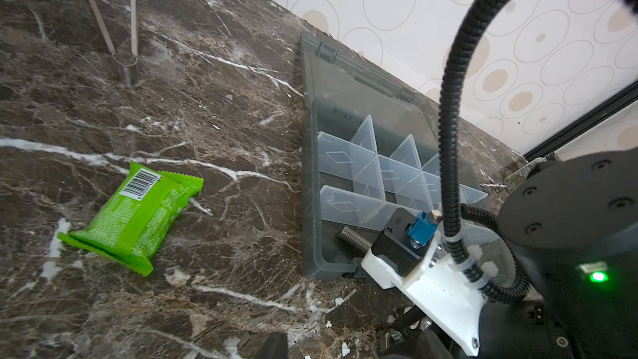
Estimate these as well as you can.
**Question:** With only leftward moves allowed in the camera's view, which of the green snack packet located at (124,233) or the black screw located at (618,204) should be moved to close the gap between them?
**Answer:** The black screw

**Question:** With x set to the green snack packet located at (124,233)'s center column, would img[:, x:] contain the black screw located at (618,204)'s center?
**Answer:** Yes

